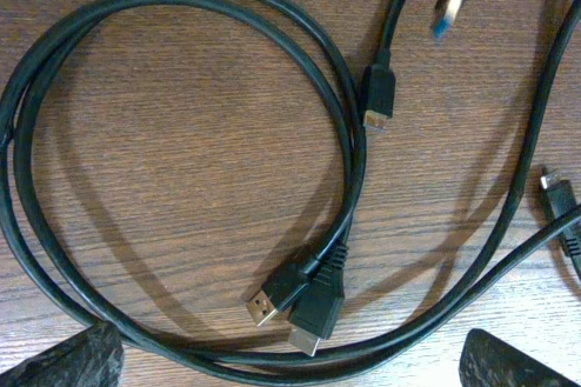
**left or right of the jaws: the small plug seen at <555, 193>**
right

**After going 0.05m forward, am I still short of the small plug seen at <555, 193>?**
yes

